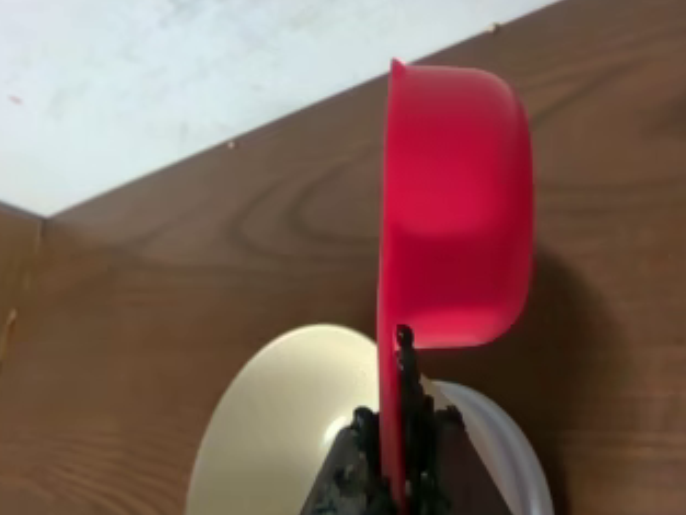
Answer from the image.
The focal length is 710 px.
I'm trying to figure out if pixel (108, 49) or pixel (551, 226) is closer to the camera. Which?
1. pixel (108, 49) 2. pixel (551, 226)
2. pixel (551, 226)

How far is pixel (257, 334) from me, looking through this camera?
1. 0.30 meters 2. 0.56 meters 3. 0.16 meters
2. 0.56 meters

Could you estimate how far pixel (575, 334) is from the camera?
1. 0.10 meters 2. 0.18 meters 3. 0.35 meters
3. 0.35 meters

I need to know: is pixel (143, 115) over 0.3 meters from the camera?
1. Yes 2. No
1. Yes

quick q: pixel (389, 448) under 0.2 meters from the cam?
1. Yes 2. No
1. Yes

